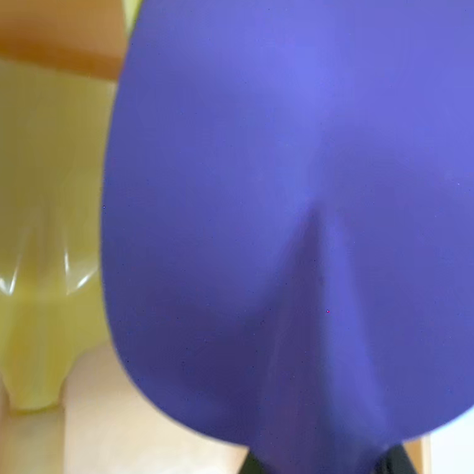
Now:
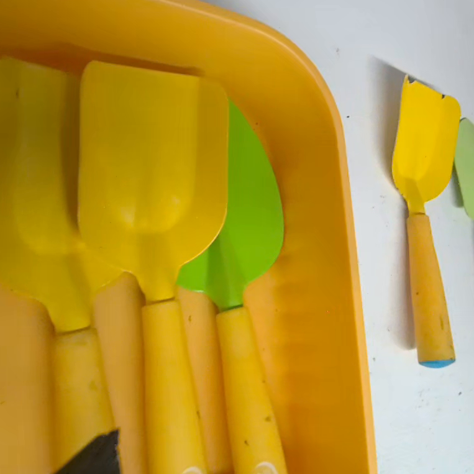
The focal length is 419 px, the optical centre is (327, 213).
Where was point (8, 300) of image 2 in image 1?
out of view
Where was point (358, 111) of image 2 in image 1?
hidden
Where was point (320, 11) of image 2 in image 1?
out of view
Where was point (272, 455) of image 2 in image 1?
out of view
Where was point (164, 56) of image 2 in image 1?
hidden
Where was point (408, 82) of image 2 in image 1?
out of view
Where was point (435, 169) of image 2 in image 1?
out of view
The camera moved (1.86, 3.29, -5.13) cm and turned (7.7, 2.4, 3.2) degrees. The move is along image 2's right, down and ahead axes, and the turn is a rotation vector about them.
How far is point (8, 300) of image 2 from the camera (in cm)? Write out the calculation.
In image 1: out of view, so can't triangulate
Estimated depth ≈ 17.2 cm
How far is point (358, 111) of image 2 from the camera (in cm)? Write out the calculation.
In image 1: hidden, so can't triangulate
Estimated depth ≈ 31.5 cm
